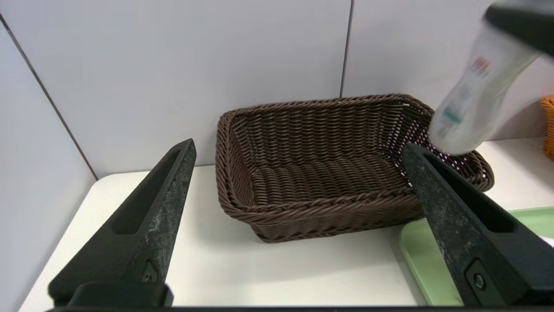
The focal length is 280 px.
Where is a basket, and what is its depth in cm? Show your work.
Pixel: (303, 173)
Opposite edges: (345, 98), (361, 231)
Apparent span = √((361 − 345)² + (231 − 98)²) = 134 px
Actual span ≈ 19.0 cm
Distance = focal length × actual span / apparent span = 280 × 19.0 / 134 = 39.7 cm
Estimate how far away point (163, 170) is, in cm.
9.8
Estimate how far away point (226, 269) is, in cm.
32.7
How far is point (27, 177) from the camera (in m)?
0.332
